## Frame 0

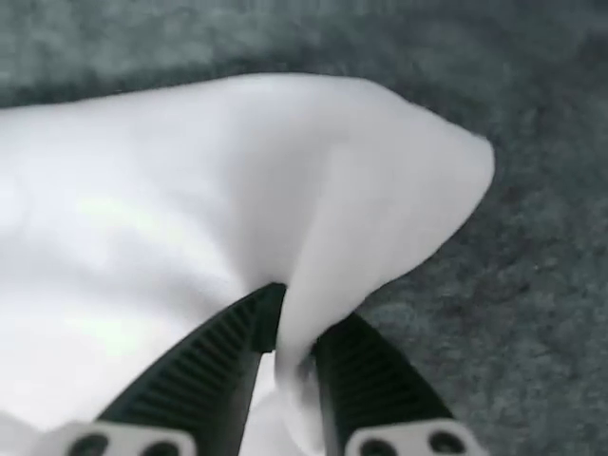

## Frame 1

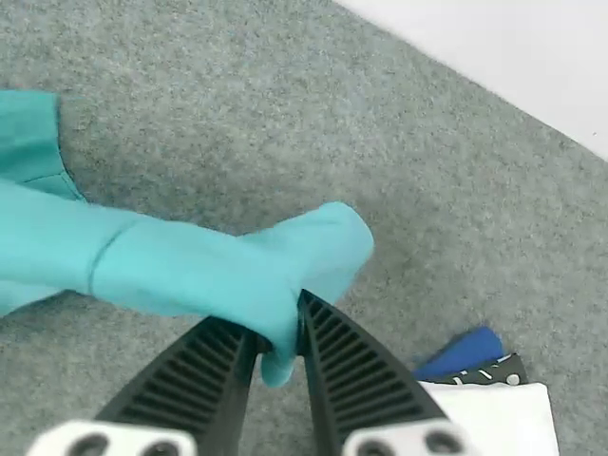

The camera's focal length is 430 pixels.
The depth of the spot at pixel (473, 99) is 43.6 centimeters.
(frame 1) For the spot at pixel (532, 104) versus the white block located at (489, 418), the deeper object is the spot at pixel (532, 104).
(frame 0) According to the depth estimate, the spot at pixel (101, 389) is 15.2 centimeters from the camera.
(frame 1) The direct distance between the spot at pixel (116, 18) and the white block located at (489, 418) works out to 41.7 centimeters.
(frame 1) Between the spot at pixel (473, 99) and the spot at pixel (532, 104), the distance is 6.5 centimeters.
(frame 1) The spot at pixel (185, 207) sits 32.8 centimeters from the camera.
